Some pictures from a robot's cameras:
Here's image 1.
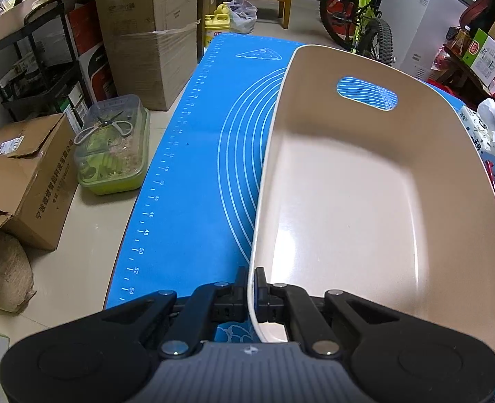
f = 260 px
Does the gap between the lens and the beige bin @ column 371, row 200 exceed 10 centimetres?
Yes
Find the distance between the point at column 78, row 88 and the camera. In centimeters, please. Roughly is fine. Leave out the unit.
77
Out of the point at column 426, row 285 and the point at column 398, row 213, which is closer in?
point at column 426, row 285
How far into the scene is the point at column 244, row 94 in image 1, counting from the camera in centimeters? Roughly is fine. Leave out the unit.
37
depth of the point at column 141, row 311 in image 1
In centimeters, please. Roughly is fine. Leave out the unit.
8
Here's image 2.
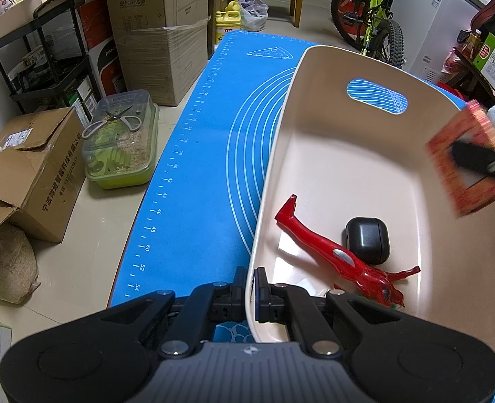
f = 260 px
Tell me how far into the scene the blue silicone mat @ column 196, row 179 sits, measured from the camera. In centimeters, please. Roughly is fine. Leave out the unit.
28
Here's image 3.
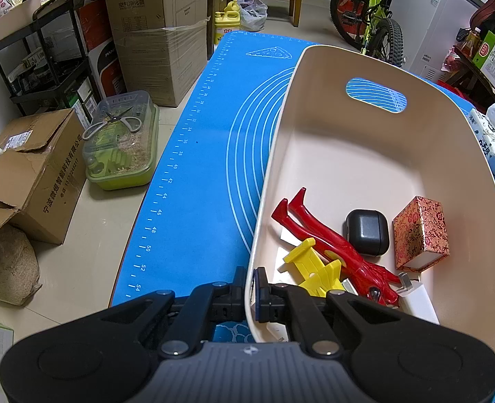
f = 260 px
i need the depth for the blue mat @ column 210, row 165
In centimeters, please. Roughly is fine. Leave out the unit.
29
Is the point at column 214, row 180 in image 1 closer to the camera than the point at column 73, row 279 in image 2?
Yes
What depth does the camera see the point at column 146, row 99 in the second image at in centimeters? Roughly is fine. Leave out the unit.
77
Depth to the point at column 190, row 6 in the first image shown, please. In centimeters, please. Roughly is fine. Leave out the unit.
84
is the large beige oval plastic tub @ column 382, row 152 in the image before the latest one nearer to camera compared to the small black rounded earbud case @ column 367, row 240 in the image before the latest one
No
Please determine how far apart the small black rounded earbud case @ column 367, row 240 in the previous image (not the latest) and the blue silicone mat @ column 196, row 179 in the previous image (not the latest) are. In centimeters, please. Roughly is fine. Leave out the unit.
19
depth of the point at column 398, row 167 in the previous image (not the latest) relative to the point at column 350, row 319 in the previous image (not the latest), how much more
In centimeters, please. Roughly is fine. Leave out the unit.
24
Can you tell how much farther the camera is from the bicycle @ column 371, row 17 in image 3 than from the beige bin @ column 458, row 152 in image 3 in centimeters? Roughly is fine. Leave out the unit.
64
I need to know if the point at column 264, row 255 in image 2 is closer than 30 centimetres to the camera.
Yes
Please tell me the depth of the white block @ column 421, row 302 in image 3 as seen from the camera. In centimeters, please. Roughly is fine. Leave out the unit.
18
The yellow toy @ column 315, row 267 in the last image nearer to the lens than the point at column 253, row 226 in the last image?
Yes
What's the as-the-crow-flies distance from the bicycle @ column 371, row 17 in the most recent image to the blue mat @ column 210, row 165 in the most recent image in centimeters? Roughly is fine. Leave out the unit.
115
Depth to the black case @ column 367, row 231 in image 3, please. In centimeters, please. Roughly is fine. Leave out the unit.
22
